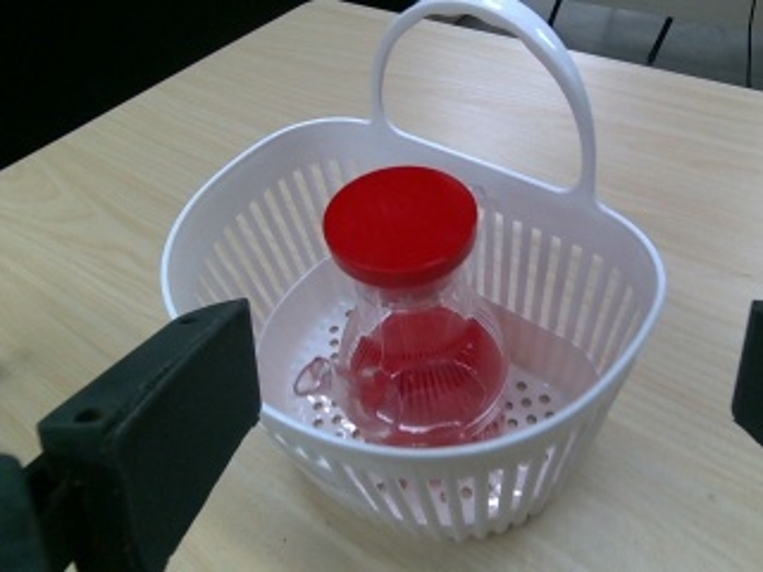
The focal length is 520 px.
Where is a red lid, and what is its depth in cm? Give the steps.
Location: (401, 222)
Edges: (323, 227), (475, 227)
Span in the image = 475 - 323 = 152 px
Actual span ≈ 4.2 cm
Depth = focal length * actual span / span in the image = 520 * 4.2 / 152 = 14.4 cm
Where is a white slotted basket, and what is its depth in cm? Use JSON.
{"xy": [609, 346], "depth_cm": 19.0}
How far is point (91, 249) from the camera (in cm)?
32.3
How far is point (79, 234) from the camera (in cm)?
33.3
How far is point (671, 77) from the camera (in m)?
0.408
